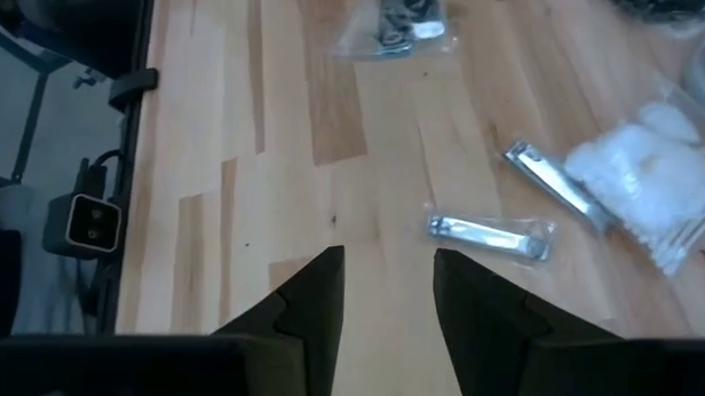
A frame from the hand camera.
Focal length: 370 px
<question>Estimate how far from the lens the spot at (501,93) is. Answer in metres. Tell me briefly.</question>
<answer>Measured from the camera, the spot at (501,93) is 0.29 metres away.</answer>
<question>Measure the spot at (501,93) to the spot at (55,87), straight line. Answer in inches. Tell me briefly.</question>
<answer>A string stretched from the spot at (501,93) to the spot at (55,87) would measure 81 inches.</answer>
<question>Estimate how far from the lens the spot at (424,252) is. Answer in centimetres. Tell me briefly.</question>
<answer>The depth of the spot at (424,252) is 26 centimetres.</answer>
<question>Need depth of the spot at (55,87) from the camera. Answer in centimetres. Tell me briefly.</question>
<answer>Measured from the camera, the spot at (55,87) is 166 centimetres away.</answer>
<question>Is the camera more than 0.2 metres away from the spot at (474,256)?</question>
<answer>yes</answer>
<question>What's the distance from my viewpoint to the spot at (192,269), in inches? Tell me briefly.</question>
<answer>From the lens, the spot at (192,269) is about 12 inches away.</answer>
